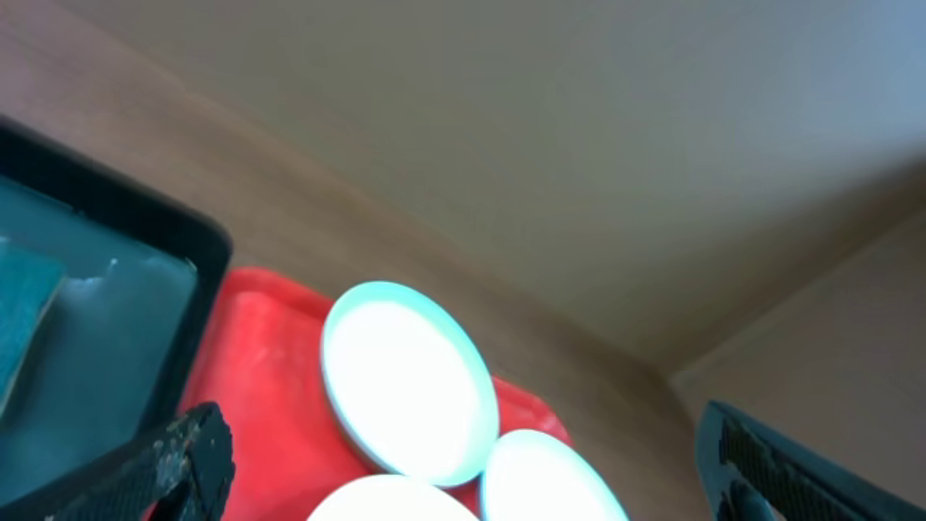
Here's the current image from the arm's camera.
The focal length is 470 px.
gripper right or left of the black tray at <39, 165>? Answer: Right.
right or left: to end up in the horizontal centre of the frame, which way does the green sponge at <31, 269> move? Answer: Right.
